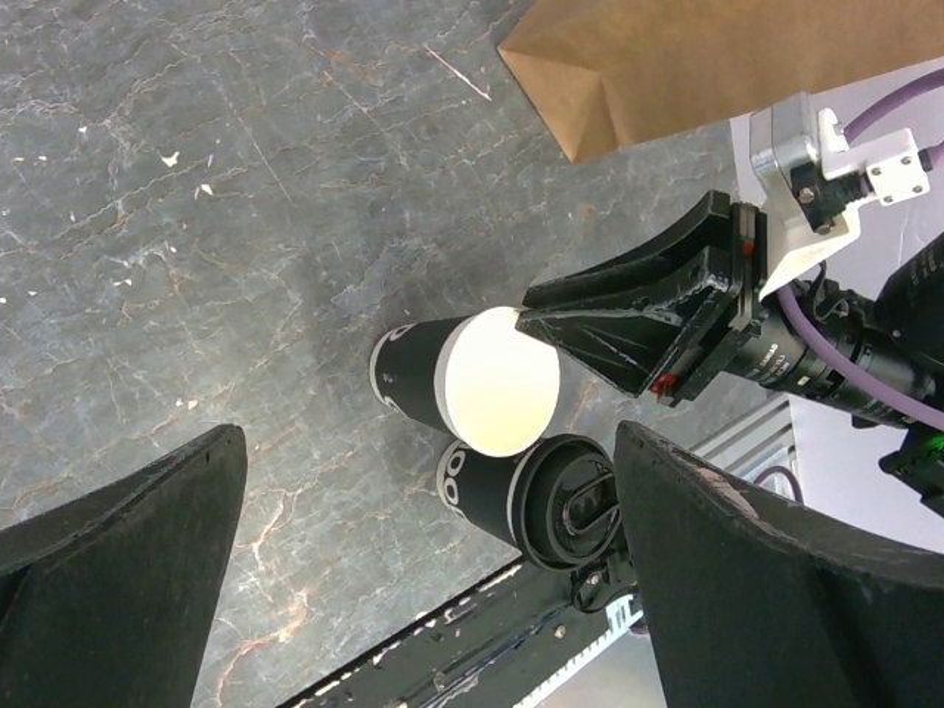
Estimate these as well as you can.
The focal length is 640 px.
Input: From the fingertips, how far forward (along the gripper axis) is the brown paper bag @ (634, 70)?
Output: I'd say 38.6 cm.
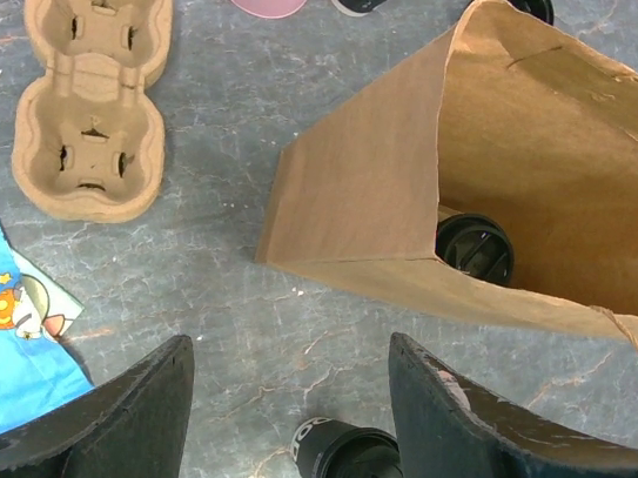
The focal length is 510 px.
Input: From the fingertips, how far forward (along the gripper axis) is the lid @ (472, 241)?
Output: I'd say 22.3 cm.
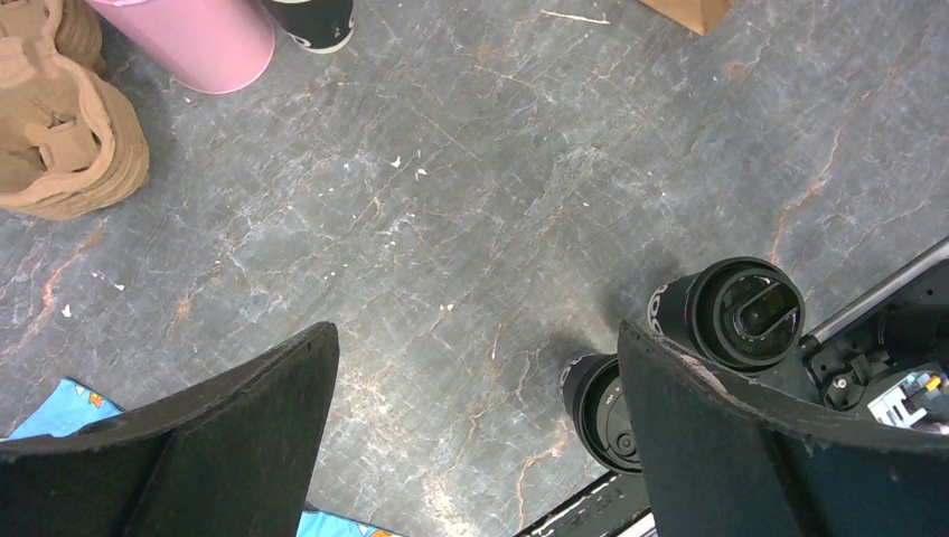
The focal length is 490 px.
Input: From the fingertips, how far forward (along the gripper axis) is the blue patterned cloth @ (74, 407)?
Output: I'd say 9.2 cm.
